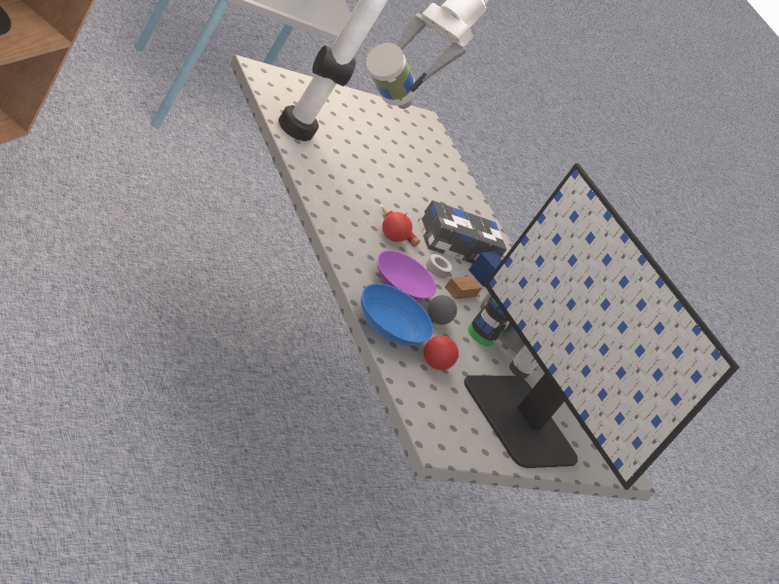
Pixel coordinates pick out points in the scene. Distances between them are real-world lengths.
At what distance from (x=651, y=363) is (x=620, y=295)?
13.6cm

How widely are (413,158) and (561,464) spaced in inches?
35.96

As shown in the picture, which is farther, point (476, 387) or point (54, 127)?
point (54, 127)

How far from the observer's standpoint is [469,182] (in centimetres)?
337.9

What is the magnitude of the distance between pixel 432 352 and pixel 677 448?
1766 mm

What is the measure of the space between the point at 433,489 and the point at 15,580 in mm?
1152

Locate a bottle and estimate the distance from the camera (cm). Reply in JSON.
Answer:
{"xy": [391, 74], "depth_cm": 260.1}

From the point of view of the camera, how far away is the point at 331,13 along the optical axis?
406.1cm

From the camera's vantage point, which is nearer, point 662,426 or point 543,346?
point 662,426

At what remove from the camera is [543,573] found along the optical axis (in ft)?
11.437

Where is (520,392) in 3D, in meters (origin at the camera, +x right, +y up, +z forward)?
(0.248, -0.190, 2.800)

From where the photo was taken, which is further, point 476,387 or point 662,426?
point 476,387

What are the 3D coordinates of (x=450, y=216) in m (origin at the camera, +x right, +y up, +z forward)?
(0.126, 0.156, 3.068)

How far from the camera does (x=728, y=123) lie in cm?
667.0

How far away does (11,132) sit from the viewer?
11.983 ft

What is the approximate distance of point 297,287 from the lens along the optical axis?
12.586 ft

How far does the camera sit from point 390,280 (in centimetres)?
286.7

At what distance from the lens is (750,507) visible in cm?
422.3
